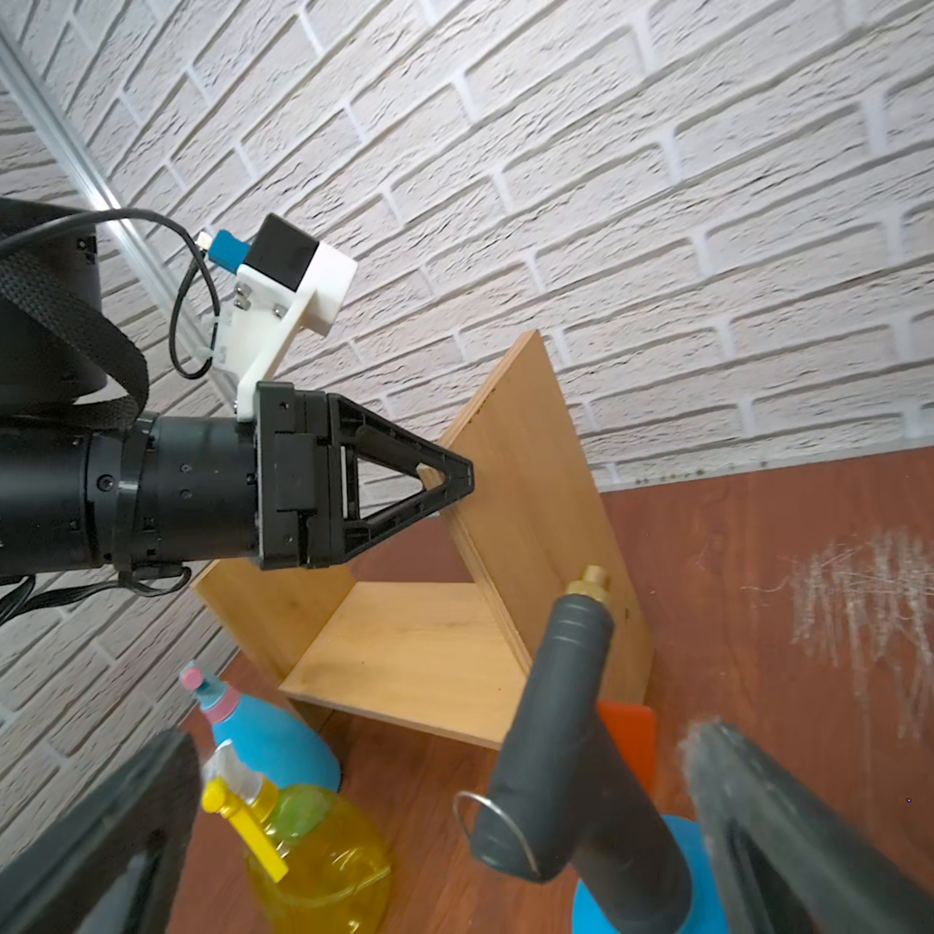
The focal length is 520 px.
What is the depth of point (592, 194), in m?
0.557
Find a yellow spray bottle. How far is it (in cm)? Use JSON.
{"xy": [317, 851], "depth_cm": 38.1}
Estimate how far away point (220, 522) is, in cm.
20.4
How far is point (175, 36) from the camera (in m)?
0.670
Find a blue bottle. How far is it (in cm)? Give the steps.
Location: (275, 744)
Endpoints: (186, 689), (340, 785)
Apparent size = sqrt((340 - 186)**2 + (785 - 689)**2) = 181 px
Real size ~ 17.3 cm
Distance from the camera = focal length * real size / apparent size = 520 * 17.3 / 181 = 49.7 cm
